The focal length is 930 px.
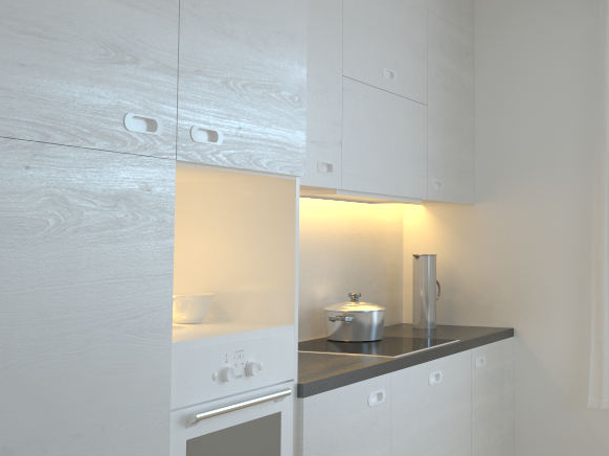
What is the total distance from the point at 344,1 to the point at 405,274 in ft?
5.83

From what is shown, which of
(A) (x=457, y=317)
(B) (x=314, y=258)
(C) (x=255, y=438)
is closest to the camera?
(C) (x=255, y=438)

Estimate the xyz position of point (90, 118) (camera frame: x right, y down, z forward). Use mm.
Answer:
(-442, -229, 1967)

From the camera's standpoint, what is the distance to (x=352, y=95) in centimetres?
342

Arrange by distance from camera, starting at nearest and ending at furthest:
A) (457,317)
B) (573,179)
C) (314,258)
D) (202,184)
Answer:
1. (202,184)
2. (314,258)
3. (573,179)
4. (457,317)

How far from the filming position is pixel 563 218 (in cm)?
432

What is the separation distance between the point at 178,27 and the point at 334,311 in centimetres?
185

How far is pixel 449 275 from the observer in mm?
4617

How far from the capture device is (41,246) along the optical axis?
1.86m

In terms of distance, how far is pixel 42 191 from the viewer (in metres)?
1.86

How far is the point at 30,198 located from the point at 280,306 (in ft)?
3.45

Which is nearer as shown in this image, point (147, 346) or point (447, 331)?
point (147, 346)

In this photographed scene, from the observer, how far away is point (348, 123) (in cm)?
339

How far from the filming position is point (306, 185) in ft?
10.3

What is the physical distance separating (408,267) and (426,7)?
4.49ft

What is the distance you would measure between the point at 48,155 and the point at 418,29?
2414 millimetres

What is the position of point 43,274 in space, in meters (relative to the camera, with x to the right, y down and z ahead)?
(-0.50, 0.09, 1.86)

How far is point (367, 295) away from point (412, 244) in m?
0.47

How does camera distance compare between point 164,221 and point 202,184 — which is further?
point 202,184

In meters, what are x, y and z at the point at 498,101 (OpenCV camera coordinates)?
(0.96, -0.62, 4.50)

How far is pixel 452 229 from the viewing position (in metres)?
4.61

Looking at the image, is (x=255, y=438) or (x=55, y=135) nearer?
(x=55, y=135)

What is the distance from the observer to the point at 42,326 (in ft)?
6.11
